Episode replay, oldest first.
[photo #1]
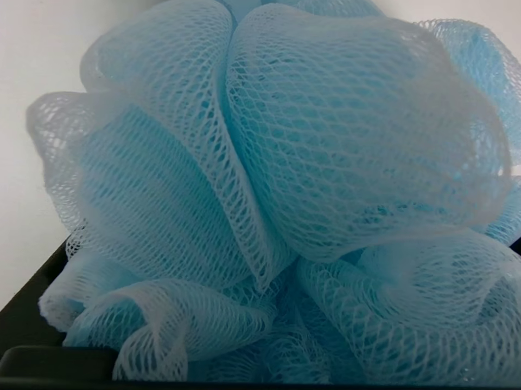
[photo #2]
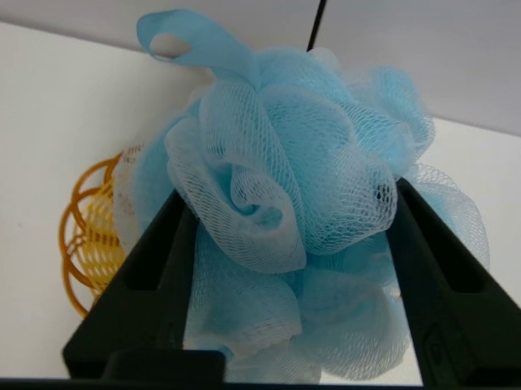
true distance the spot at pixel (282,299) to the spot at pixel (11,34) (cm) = 31
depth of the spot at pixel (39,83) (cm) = 27
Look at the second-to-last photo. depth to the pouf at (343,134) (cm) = 6
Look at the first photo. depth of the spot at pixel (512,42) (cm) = 15
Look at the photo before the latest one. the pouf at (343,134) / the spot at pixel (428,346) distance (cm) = 4
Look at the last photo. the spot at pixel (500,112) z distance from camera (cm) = 25
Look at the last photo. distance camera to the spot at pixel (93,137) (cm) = 26
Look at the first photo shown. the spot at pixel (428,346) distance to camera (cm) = 6
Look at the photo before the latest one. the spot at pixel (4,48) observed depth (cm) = 14
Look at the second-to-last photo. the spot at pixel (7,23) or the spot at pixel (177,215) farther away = spot at pixel (7,23)
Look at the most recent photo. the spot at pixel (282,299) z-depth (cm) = 10
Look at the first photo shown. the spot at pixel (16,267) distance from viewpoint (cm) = 15
